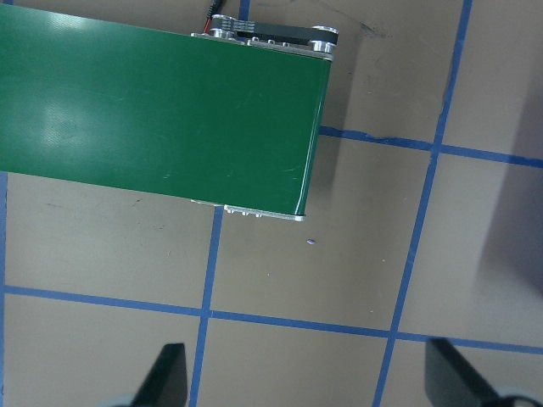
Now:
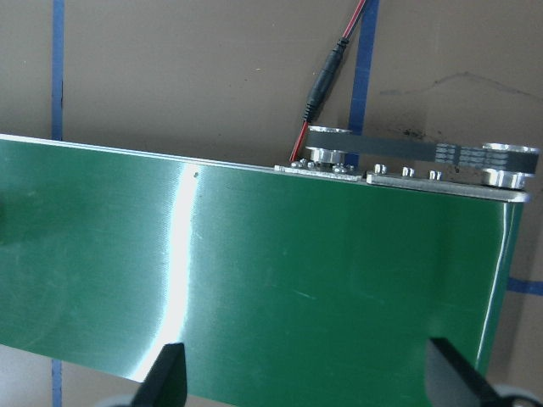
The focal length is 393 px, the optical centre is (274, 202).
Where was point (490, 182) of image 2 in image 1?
[314, 49]
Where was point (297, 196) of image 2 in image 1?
[205, 52]
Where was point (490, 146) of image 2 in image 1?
[314, 27]
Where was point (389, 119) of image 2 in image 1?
[263, 22]
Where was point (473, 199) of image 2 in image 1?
[305, 57]
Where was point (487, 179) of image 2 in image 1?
[313, 47]
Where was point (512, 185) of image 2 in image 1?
[325, 50]
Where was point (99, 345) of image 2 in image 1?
[59, 160]
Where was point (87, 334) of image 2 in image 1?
[49, 152]
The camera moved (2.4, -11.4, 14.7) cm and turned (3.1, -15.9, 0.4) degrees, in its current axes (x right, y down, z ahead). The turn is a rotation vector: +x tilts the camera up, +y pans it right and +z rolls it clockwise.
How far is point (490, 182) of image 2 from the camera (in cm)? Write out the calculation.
Match in image 1: (314, 49)
Lens distortion: small
With the camera's turn undone = (314, 49) rotated by (-3.1, 15.9, -0.4) degrees = (427, 63)
Disparity in y = 63 − 182 = -119 px
Pixels from centre = 63 − 202 = -139 px
Depth = (focal length × move down − pixels from centre × move ahead) ÷ disparity = (393 × (-11.4) − (-139) × 14.7) ÷ (-119) = (-4480.2 − (-2043.3)) ÷ (-119) = -2436.9 ÷ (-119) = 20.5 cm
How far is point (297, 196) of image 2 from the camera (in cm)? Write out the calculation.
Match in image 1: (205, 52)
Lens distortion: small
With the camera's turn undone = (205, 52) rotated by (-3.1, 15.9, -0.4) degrees = (314, 77)
Disparity in y = 77 − 196 = -119 px
Pixels from centre = 77 − 202 = -125 px
Depth = (focal length × move down − pixels from centre × move ahead) ÷ disparity = (393 × (-11.4) − (-125) × 14.7) ÷ (-119) = (-4480.2 − (-1837.5)) ÷ (-119) = -2642.7 ÷ (-119) = 22.2 cm
